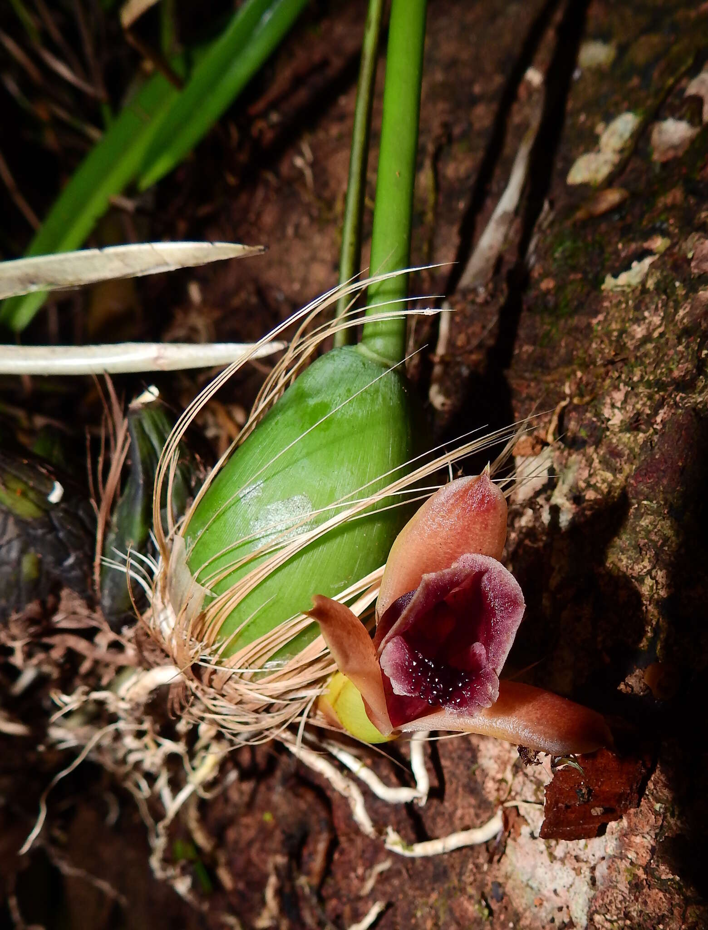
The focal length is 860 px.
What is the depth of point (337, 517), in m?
0.10
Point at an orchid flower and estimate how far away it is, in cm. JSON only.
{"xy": [451, 633], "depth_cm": 9.6}
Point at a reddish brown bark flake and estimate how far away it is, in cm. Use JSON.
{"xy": [592, 794], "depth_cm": 10.1}
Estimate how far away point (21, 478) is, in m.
0.12
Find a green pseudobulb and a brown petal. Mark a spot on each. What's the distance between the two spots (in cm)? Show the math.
Green pseudobulb: pixel (307, 488), depth ≈ 10.4 cm
Brown petal: pixel (529, 721), depth ≈ 9.2 cm
Difference in the image plane ≈ 3.4 cm
Depth difference = 10.4 − 9.2 = 1.2 cm
Distance = √(difference in the image plane² + depth difference²) = √(3.4² + 1.2²) = 3.6 cm
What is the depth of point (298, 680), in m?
0.11
